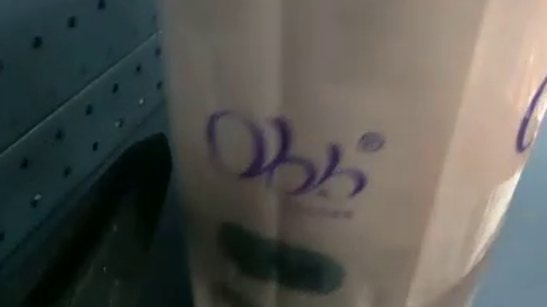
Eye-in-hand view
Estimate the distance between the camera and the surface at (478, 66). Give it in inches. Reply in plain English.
Looks like 2.7in.
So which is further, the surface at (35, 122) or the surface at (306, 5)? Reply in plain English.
I'd go with the surface at (35, 122).
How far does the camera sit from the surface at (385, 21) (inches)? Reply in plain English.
Approximately 2.5in.
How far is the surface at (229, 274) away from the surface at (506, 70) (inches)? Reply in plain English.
Approximately 2.5in.
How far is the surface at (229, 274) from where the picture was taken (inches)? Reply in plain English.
The camera is 4.0in from the surface at (229, 274).
